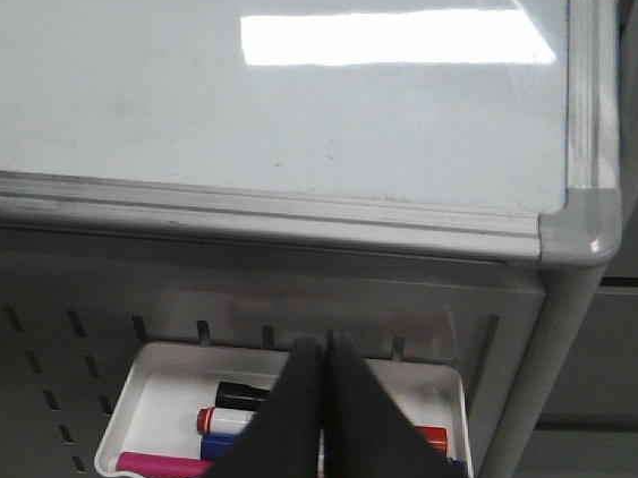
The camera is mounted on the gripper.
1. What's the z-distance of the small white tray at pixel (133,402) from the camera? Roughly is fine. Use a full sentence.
The small white tray at pixel (133,402) sits 34 centimetres from the camera.
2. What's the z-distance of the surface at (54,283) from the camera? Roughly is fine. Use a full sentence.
The surface at (54,283) sits 32 centimetres from the camera.
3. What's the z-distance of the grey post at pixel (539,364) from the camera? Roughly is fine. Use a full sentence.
The grey post at pixel (539,364) sits 31 centimetres from the camera.
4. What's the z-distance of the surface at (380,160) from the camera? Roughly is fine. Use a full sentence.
The surface at (380,160) sits 23 centimetres from the camera.
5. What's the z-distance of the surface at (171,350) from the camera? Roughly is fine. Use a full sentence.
The surface at (171,350) sits 35 centimetres from the camera.
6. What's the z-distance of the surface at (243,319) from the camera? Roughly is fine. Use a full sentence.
The surface at (243,319) sits 33 centimetres from the camera.
